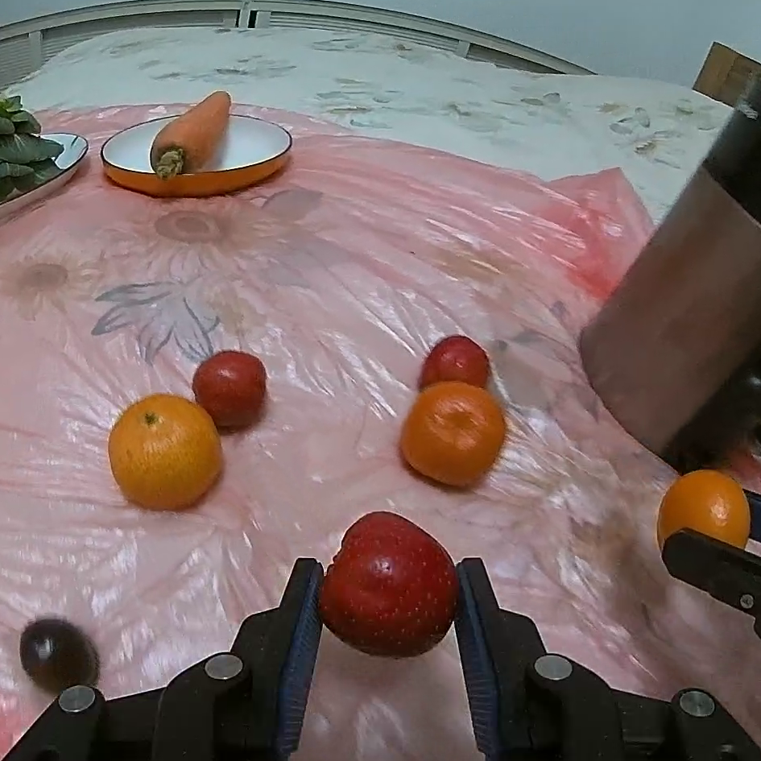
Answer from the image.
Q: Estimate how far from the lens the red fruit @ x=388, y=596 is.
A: Maybe 99 millimeters.
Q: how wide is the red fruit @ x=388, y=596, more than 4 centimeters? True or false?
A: false
